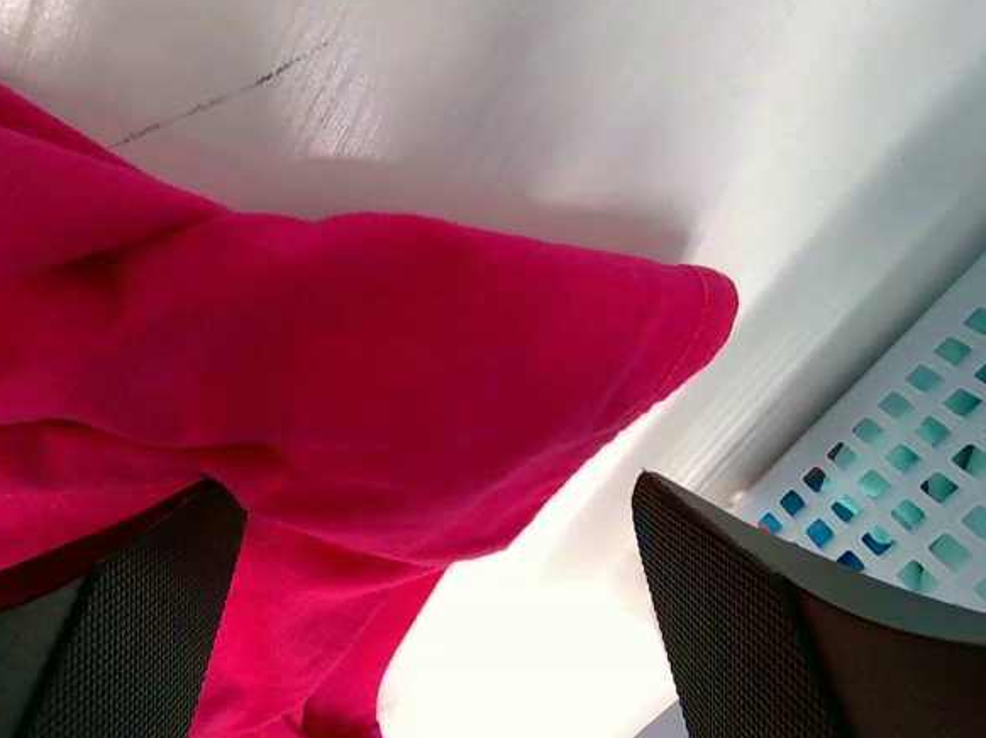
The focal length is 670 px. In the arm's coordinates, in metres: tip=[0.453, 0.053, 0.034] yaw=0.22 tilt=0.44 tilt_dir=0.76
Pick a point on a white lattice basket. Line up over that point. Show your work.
White lattice basket: pixel (878, 491)
Where the gripper would land: (433, 478)
Offset right in the image ≈ 0.127 m
Offset up in the image ≈ -0.028 m
Image right, in the arm's axes = (cos(yaw), sin(yaw)) = (cos(0.22), sin(0.22)) = (0.976, 0.218)
Image up, in the arm's axes = (-sin(yaw), cos(yaw)) = (-0.218, 0.976)
Move = offset right × image right + offset up × image up = 0.127 × (0.976, 0.218) + (-0.028) × (-0.218, 0.976) = (0.130, 0.000) m
New position = tip + move = (0.453, 0.053) + (0.130, 0.000) = (0.583, 0.053) m
Length of the move = √(0.130² + 0.000²) = 0.130 m
Lined up already (within 0.02 m)? 0.130 ≥ 0.02, so no
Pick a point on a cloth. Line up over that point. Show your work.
Cloth: pixel (393, 381)
Where the gripper would land: (433, 478)
Offset right in the image ≈ -0.009 m
Offset up in the image ≈ 0.031 m
Image right, in the arm's axes = (cos(yaw), sin(yaw)) = (cos(0.22), sin(0.22)) = (0.976, 0.218)
Image up, in the arm's axes = (-sin(yaw), cos(yaw)) = (-0.218, 0.976)
Move = offset right × image right + offset up × image up = -0.009 × (0.976, 0.218) + 0.031 × (-0.218, 0.976) = (-0.016, 0.028) m
New position = tip + move = (0.453, 0.053) + (-0.016, 0.028) = (0.437, 0.081) m
Length of the move = √((-0.016)² + 0.028²) = 0.032 m
Lined up already (within 0.02 m)? 0.032 ≥ 0.02, so no
